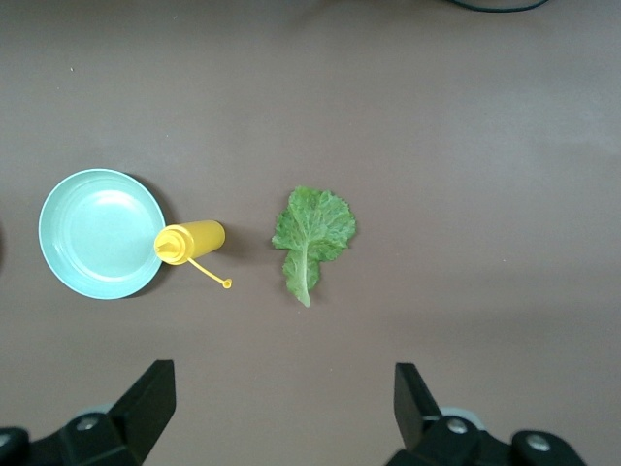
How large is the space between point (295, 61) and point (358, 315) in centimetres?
39.0

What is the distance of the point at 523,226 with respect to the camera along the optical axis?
0.550 m

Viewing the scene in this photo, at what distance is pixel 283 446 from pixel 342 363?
0.171m

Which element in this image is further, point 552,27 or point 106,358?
point 106,358

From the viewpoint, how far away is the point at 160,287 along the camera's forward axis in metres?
0.594

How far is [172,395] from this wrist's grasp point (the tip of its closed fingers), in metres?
0.048

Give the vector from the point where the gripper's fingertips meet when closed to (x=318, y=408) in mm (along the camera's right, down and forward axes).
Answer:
(20, 217, 432)

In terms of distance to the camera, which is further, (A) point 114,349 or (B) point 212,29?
(A) point 114,349

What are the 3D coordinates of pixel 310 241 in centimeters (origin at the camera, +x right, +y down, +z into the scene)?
(-0.4, 0.9, 55.1)

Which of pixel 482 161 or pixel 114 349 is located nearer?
pixel 482 161

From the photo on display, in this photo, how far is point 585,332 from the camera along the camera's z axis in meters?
0.560

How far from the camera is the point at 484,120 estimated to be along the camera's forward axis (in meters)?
0.539

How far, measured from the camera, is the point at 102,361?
612mm

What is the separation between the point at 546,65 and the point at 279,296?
0.512 metres

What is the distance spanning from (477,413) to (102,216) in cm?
66.2

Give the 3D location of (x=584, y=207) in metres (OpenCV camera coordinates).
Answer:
(0.396, -0.040, 0.543)

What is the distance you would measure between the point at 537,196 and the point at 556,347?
23.1 centimetres

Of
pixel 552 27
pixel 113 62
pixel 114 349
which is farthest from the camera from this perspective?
pixel 114 349

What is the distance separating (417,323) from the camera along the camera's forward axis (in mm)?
574

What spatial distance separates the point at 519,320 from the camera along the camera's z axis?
564 millimetres

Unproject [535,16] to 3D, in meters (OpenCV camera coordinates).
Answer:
(0.311, -0.306, 0.522)

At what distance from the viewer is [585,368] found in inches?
22.23

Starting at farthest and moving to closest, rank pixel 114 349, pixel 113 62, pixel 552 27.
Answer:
pixel 114 349 → pixel 113 62 → pixel 552 27

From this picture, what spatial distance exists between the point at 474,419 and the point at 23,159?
32.28 inches

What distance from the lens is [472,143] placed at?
543 mm

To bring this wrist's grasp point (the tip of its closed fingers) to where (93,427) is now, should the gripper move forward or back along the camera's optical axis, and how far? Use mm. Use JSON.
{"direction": "back", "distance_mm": 60}

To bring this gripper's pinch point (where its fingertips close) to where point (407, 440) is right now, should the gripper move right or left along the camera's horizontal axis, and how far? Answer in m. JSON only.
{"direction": "right", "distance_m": 0.043}
